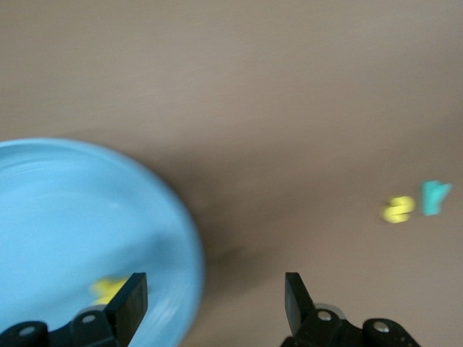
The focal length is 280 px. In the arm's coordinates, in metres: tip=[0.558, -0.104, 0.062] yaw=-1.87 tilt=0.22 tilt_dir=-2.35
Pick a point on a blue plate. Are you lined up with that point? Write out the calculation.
Blue plate: pixel (43, 210)
Going straight down, the gripper lands at: (204, 236)
Error right in the image ~ -0.115 m
Error up in the image ~ 0.034 m
Image right, in the arm's axes = (cos(yaw), sin(yaw)) = (cos(-1.87), sin(-1.87)) = (-0.295, -0.956)
Image up, in the arm's axes = (-sin(yaw), cos(yaw)) = (0.956, -0.295)
Move = error right * image right + error up * image up = -0.115 * (-0.295, -0.956) + 0.034 * (0.956, -0.295) = (0.066, 0.100) m
Goal = tip + move = (0.558, -0.104) + (0.066, 0.100) = (0.624, -0.004) m
Distance to move = sqrt(0.066**2 + 0.100**2) = 0.120 m
Lined up (within 0.02 m)? 0.120 >= 0.02, so no
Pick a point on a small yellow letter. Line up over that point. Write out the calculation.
Small yellow letter: pixel (107, 290)
Going straight down, the gripper lands at: (204, 236)
Error right in the image ~ -0.078 m
Error up in the image ~ -0.032 m
Image right, in the arm's axes = (cos(yaw), sin(yaw)) = (cos(-1.87), sin(-1.87)) = (-0.295, -0.956)
Image up, in the arm's axes = (-sin(yaw), cos(yaw)) = (0.956, -0.295)
Move = error right * image right + error up * image up = -0.078 * (-0.295, -0.956) + (-0.032) * (0.956, -0.295) = (-0.008, 0.084) m
Goal = tip + move = (0.558, -0.104) + (-0.008, 0.084) = (0.550, -0.020) m
Distance to move = sqrt((-0.008)**2 + 0.084**2) = 0.084 m
Lined up before moving (within 0.02 m)? 0.084 >= 0.02, so no
